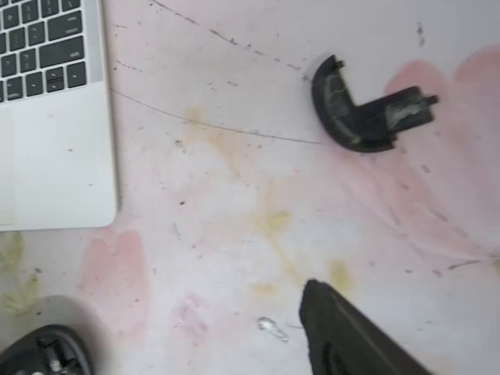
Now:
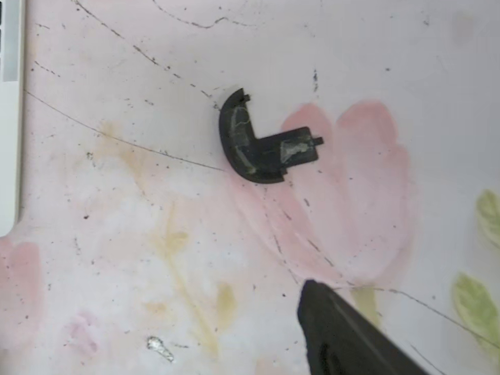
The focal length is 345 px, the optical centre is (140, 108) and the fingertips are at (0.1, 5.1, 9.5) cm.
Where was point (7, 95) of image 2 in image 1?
[95, 95]
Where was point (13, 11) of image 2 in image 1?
[92, 17]
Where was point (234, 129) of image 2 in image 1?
[329, 99]
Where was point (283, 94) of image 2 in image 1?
[384, 54]
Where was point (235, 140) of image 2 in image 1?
[331, 110]
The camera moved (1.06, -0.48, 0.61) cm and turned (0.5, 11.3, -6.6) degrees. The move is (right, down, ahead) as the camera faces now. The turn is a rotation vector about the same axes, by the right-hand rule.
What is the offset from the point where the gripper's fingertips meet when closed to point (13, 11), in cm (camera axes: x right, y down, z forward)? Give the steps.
In image 1: (92, 17)
Lens distortion: small
Without the rotation = (92, 17) rotated by (-0.5, -11.3, 6.6) degrees = (31, 7)
Disparity in x = 31 - 13 = 18 px
Pixels from centre = 31 - 140 = -109 px
Depth = (focal length * move right - pixels from centre * move ahead) / disparity = (345 * 1.06 - (-109) * 0.61) / 18 = (365.7 - (-66.49)) / 18 = 432.19 / 18 = 24.0 cm
Right of the camera ≈ -8.8 cm
Down from the camera ≈ -6.3 cm
Offset = (right, down, depth) - fingertips = (-8.8, -6.3, 24.0) - (0.1, 5.1, 9.5) = (-8.9, -11.4, 14.5) cm
Is that point where the fingertips would close? no
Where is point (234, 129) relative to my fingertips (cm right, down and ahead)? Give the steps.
In image 1: (329, 99)
Lens distortion: small
Without the rotation = (329, 99) rotated by (-0.5, -11.3, 6.6) degrees = (248, 119)
Disparity in x = 248 - 234 = 14 px
Pixels from centre = 248 - 140 = 108 px
Depth = (focal length * move right - pixels from centre * move ahead) / disparity = (345 * 1.06 - 108 * 0.61) / 14 = (365.7 - 65.88) / 14 = 299.82 / 14 = 21.4 cm
Right of the camera = (x - centre x) * depth / focal length = (234 - 140) * 21.4 / 345 = 5.8 cm
Down from the camera = (y - centre y) * depth / focal length = (129 - 108) * 21.4 / 345 = 1.3 cm
Offset = (right, down, depth) - fingertips = (5.8, 1.3, 21.4) - (0.1, 5.1, 9.5) = (5.7, -3.8, 11.9) cm
Is that point where the fingertips would close? no
